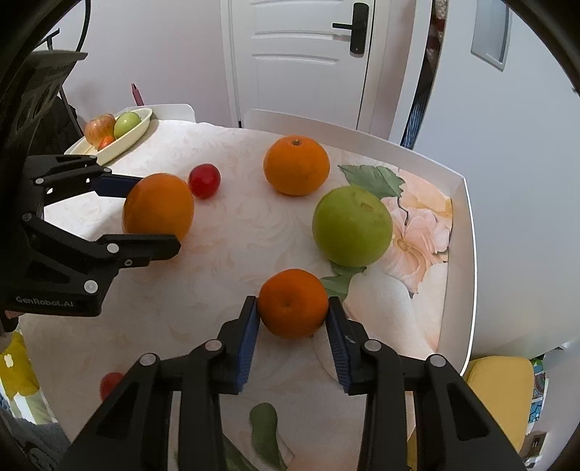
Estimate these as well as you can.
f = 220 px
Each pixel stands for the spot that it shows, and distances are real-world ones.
the spot at (235,66) distance from the spot at (123,266):
138.8cm
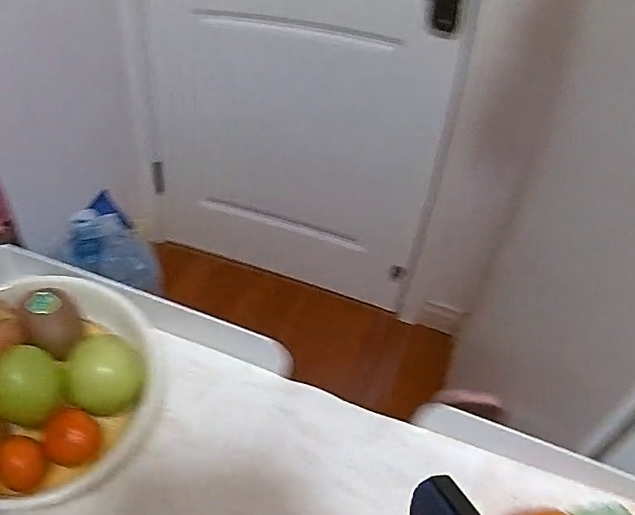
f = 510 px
the spot at (157,136) distance from the spot at (603,309):
120.4cm
